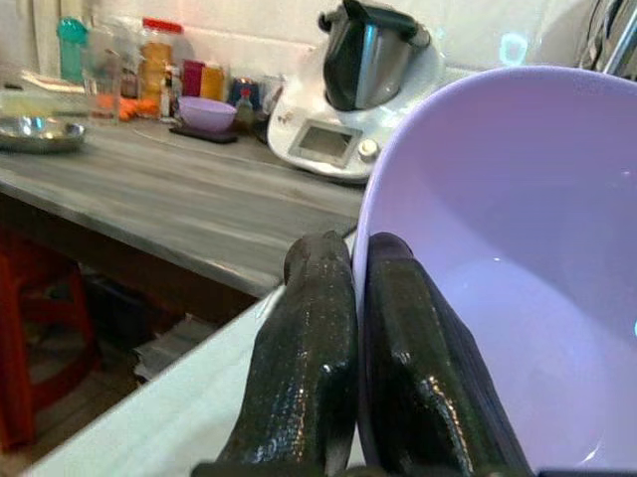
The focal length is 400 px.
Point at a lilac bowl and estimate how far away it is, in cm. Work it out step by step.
Location: (202, 113)
Endpoints: (179, 109), (233, 120)
Apparent size = sqrt((233 - 179)**2 + (120 - 109)**2) = 55 px
Physical size ~ 12.8 cm
Depth = focal length * physical size / apparent size = 400 * 12.8 / 55 = 93.1 cm
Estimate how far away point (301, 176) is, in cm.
73.9
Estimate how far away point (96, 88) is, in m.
0.861
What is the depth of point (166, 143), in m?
0.824
